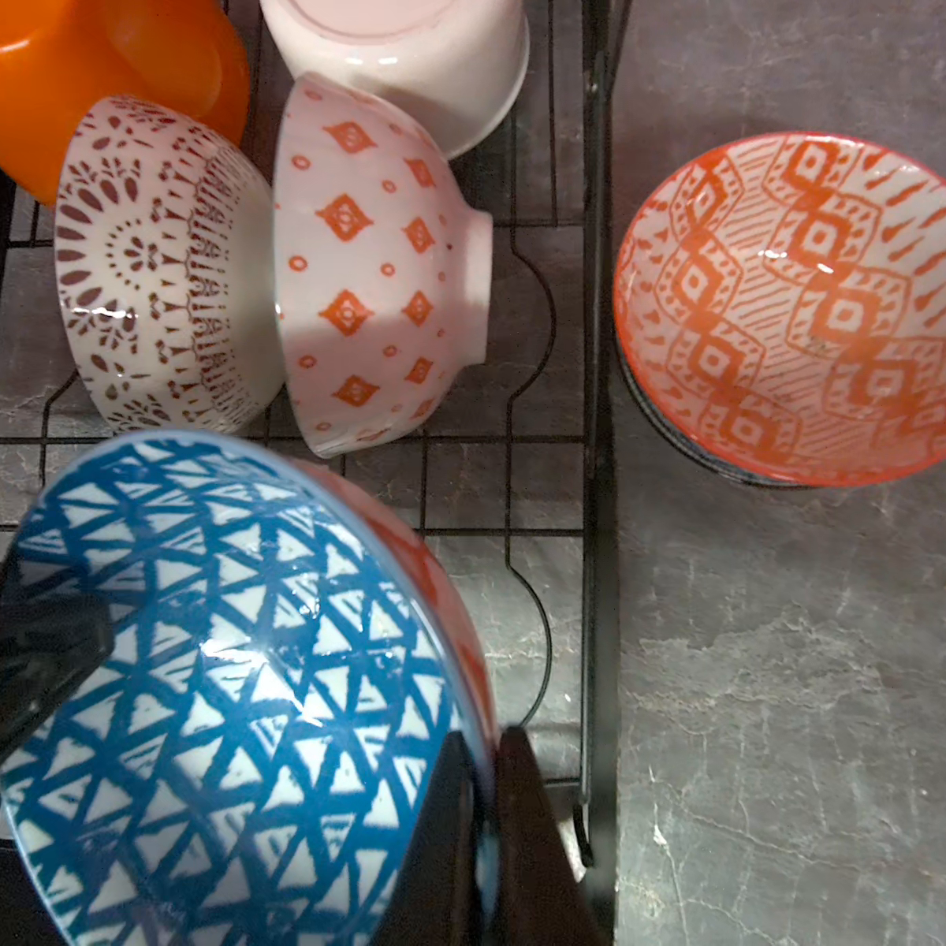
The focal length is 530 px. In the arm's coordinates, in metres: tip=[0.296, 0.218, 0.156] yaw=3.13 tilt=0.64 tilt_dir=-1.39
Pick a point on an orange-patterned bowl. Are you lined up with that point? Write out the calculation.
Orange-patterned bowl: pixel (817, 312)
Where the gripper would land if lowered straight down: (515, 636)
Offset right in the picture ≈ 0.121 m
Offset up in the picture ≈ 0.120 m
Picture right, in the arm's axes = (cos(yaw), sin(yaw)) = (cos(3.13), sin(3.13)) = (-1.000, 0.012)
Picture up, in the arm's axes = (-sin(yaw), cos(yaw)) = (-0.012, -1.000)
Move = offset right × picture right + offset up × picture up = 0.121 × (-1.000, 0.012) + 0.120 × (-0.012, -1.000) = (-0.122, -0.119) m
New position = tip + move = (0.296, 0.218) + (-0.122, -0.119) = (0.174, 0.099) m
Distance to move = √((-0.122)² + (-0.119)²) = 0.170 m
Lined up (within 0.02 m)? 0.170 ≥ 0.02, so no
